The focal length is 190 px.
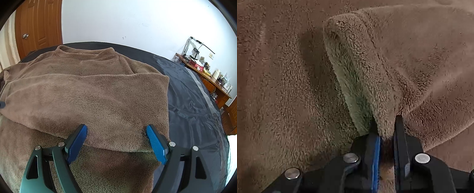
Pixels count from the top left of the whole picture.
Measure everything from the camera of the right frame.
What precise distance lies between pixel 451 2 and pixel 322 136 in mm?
269

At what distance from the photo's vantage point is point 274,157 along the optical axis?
10.6 cm

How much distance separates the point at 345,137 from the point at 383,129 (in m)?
0.033

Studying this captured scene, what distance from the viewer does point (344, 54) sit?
0.410ft

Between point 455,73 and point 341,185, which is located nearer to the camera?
point 341,185

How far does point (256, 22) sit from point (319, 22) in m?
0.056

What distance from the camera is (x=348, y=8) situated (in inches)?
6.67

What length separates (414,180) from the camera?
0.074 m

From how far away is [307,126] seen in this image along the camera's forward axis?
0.406 ft

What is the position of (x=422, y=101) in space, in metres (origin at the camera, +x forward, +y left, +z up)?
(0.143, -0.053, -0.004)

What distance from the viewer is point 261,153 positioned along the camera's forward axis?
10.4cm

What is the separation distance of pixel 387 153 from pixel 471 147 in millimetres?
119

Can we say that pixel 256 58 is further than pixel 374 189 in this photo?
Yes

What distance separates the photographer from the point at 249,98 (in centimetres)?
11.2

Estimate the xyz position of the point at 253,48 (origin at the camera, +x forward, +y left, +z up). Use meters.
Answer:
(0.123, 0.077, 0.032)

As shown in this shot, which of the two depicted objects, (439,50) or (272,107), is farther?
(439,50)

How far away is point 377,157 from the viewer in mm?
87
